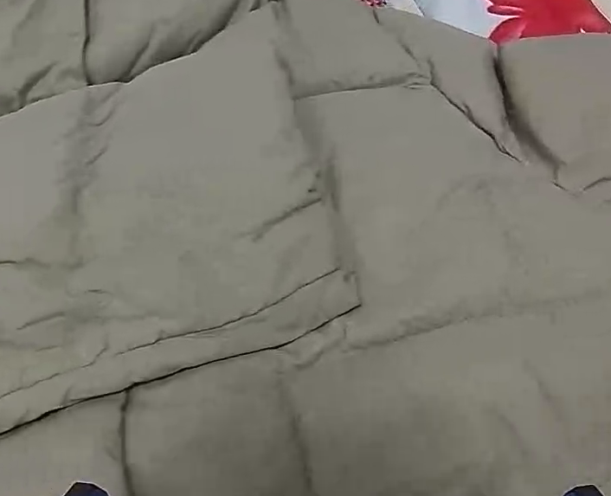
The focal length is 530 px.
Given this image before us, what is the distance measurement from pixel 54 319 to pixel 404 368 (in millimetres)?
128

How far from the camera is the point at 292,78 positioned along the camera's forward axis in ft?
0.82

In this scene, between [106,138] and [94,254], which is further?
[106,138]

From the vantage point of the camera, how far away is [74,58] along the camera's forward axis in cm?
24.1

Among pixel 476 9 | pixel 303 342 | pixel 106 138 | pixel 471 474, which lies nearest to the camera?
pixel 471 474

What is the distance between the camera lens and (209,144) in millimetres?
216

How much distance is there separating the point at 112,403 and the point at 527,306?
0.15 metres

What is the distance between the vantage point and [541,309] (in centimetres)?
18.7

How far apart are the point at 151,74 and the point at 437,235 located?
0.15 metres

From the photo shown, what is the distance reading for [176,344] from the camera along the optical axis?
0.18 m

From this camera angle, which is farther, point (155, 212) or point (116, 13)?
point (116, 13)

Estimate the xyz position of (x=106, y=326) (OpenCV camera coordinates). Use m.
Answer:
(-0.072, 0.026, 0.181)

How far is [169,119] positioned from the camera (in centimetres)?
22.5

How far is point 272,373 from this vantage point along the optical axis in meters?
0.18

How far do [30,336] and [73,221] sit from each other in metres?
0.05

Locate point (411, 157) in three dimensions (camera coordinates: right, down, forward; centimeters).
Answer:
(4.5, -4.0, 22.8)

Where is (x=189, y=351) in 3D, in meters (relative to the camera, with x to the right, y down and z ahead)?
(-0.041, 0.036, 0.183)

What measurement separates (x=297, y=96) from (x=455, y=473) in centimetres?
17.8

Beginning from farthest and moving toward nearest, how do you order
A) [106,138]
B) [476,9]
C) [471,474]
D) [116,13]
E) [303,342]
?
[476,9] → [116,13] → [106,138] → [303,342] → [471,474]

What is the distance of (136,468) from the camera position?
15.9 cm

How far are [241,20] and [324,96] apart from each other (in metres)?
0.07

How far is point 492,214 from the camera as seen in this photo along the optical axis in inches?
8.33

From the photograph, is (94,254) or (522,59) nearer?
(94,254)
